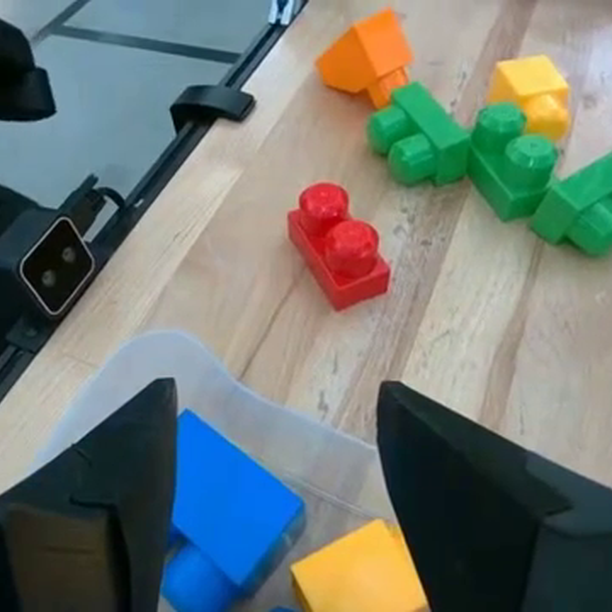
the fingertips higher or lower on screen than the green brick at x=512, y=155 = lower
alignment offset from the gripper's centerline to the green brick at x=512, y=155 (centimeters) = 14 right; 3 up
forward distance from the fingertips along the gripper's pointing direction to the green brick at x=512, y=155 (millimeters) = 208
